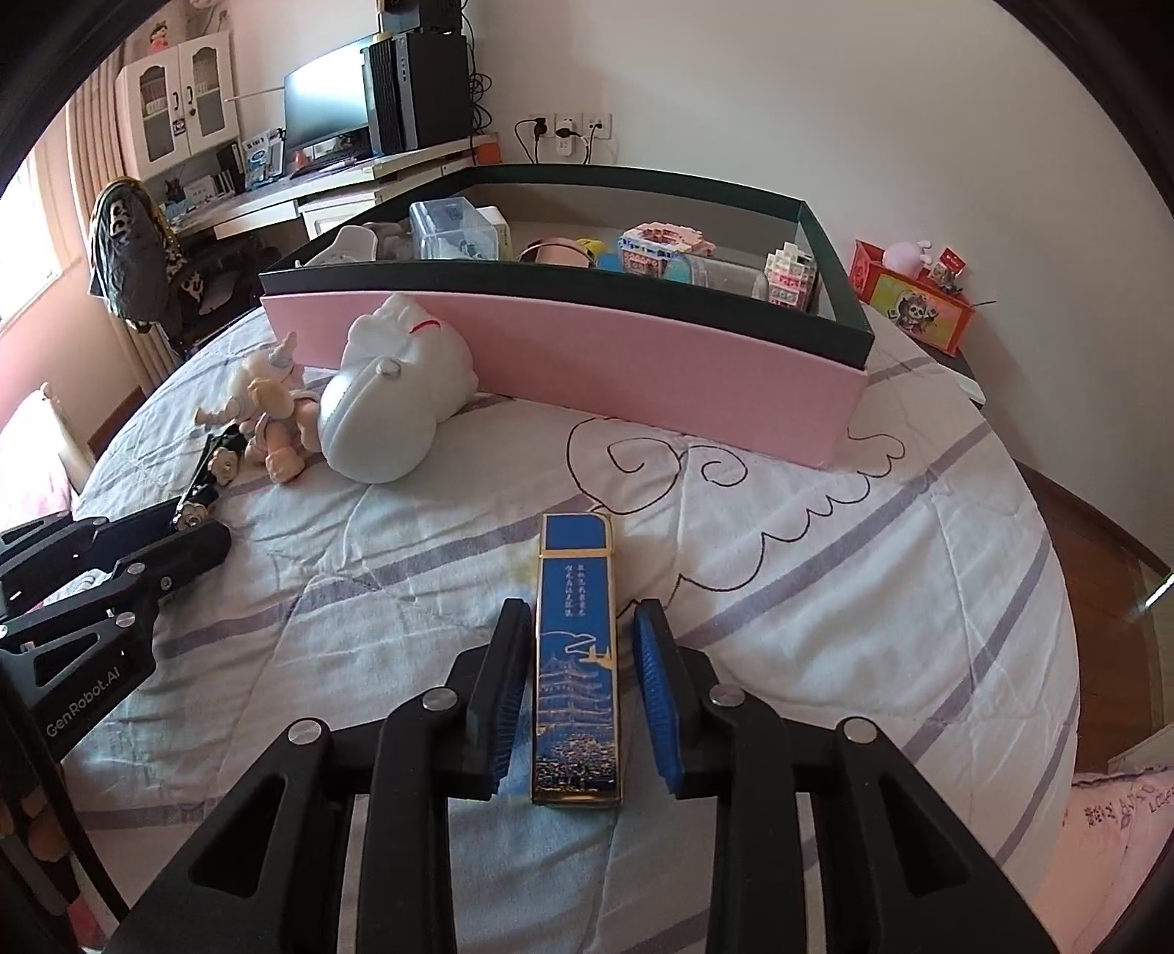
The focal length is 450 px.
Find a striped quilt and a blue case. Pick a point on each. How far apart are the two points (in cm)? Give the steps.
Striped quilt: pixel (843, 587), depth ≈ 12.2 cm
Blue case: pixel (575, 660), depth ≈ 10.1 cm
Difference across the image ≈ 8.4 cm
Depth difference = 12.2 - 10.1 = 2.1 cm
Distance = √(difference across the image² + depth difference²) = √(8.4² + 2.1²) = 8.7 cm
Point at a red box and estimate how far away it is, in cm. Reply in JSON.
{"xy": [918, 304], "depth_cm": 80.5}
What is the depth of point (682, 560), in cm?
13.1
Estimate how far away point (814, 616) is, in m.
0.12
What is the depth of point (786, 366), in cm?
13.2
